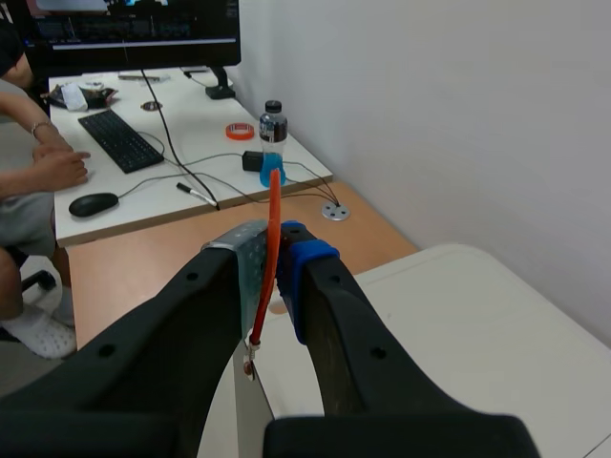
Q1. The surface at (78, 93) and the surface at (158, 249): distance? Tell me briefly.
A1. About 0.84m apart.

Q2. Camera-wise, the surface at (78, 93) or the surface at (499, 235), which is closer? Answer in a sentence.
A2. Pretty sure it's the surface at (499, 235).

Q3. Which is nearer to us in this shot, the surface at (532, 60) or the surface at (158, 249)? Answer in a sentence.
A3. It's the surface at (532, 60).

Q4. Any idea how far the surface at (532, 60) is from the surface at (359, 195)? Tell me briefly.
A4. 0.53m or so.

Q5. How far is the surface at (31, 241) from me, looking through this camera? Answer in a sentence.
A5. It's about 1.05m away.

